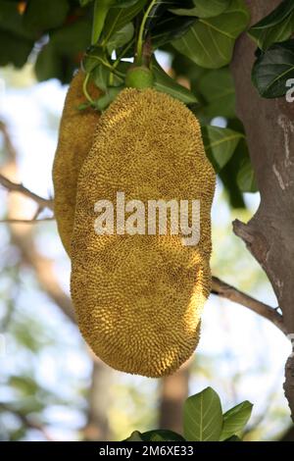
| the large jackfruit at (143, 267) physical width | 0.2 m |
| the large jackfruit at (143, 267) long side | 0.4 m |
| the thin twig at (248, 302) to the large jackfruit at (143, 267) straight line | 0.5 m |
